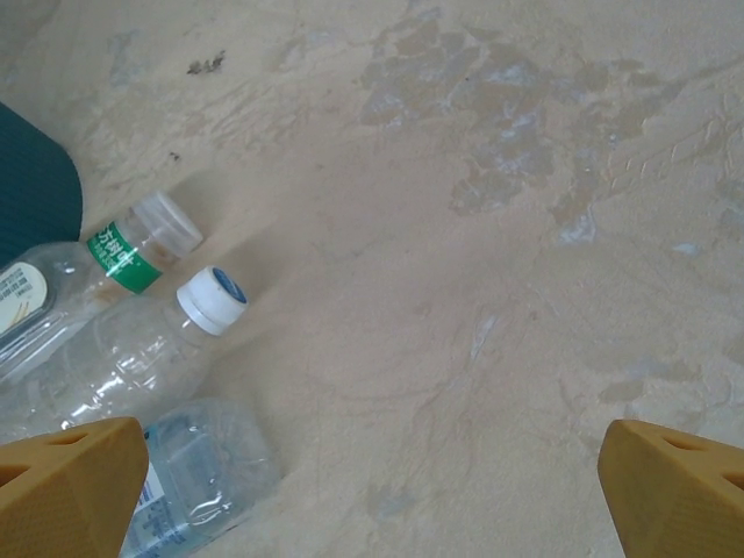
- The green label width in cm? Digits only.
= 2.0
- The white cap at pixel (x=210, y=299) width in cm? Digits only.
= 2.7
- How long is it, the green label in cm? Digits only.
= 3.9
